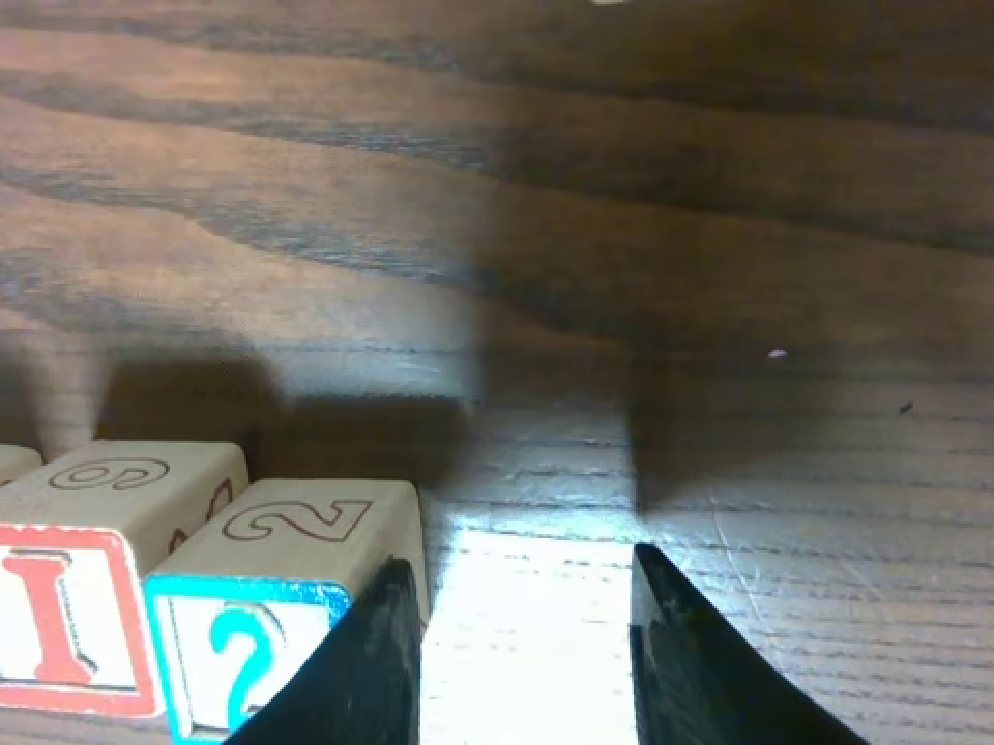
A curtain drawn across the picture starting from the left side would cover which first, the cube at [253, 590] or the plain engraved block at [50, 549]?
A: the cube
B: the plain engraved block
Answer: B
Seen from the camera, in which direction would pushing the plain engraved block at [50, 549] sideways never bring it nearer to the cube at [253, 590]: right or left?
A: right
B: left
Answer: B
